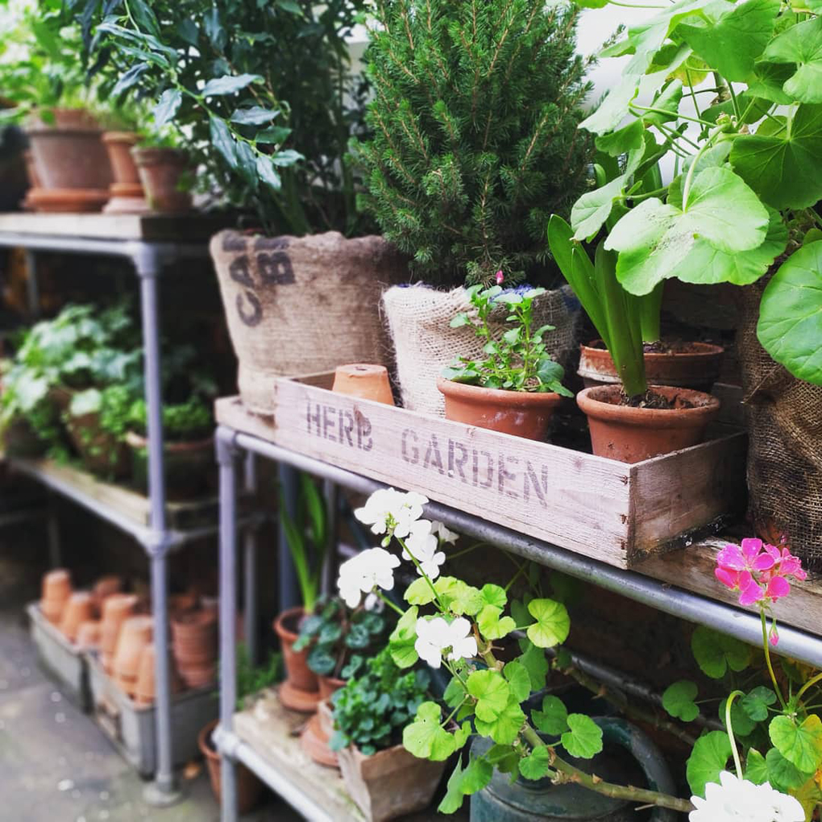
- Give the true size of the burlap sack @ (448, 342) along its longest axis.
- About 0.20 m, I think.
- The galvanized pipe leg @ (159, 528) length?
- About 0.90 m.
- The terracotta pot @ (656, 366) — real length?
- About 0.14 m, I think.
